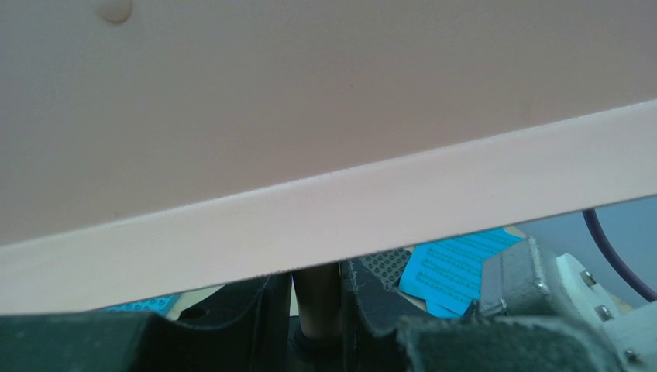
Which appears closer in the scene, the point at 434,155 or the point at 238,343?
the point at 238,343

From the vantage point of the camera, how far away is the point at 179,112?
9.7 centimetres

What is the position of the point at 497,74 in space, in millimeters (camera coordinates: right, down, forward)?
(44, -31, 88)

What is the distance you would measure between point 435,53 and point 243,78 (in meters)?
0.05

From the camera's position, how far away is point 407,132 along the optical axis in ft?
0.30

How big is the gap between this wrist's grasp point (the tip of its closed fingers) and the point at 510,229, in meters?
0.73

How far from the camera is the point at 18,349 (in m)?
0.03

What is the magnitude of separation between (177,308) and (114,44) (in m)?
0.54

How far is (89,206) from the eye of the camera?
105 mm

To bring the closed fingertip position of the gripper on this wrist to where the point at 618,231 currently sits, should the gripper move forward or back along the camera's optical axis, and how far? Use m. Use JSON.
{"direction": "forward", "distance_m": 0.439}

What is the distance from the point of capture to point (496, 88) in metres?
0.09

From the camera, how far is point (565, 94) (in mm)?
89

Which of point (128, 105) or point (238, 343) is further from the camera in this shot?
point (128, 105)

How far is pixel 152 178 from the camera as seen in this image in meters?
0.10

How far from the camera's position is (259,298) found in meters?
0.08

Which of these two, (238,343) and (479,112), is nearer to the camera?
(238,343)

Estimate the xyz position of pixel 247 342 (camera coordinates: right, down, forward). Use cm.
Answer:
(-1.7, 3.0, 6.5)

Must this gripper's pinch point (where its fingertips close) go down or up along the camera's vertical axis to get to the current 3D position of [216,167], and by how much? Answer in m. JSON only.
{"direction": "up", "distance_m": 0.031}

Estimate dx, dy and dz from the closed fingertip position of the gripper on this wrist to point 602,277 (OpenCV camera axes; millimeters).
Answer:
(512, 142, 468)

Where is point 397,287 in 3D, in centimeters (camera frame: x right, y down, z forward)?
(11.4, 17.7, 59.6)

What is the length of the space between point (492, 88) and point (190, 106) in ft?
0.28

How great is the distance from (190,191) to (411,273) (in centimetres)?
55.5

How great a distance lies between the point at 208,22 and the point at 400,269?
58.2 centimetres

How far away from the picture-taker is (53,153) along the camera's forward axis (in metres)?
0.10
